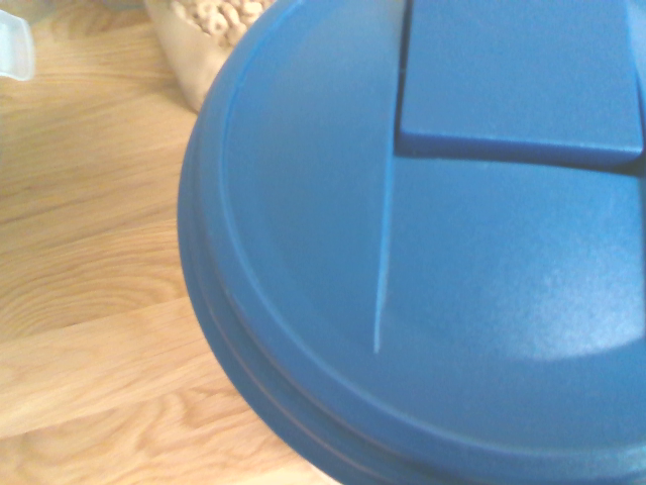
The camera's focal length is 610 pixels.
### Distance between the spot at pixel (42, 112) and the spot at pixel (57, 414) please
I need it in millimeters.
Roughly 177 millimeters in a straight line.

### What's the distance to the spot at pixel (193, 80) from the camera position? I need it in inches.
The camera is 13.9 inches from the spot at pixel (193, 80).

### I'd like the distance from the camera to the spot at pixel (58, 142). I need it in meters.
Looks like 0.359 meters.

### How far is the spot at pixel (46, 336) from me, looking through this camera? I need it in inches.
Maybe 12.4 inches.

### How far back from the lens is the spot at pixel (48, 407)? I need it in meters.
It's about 0.301 meters away.

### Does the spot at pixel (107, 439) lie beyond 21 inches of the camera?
No

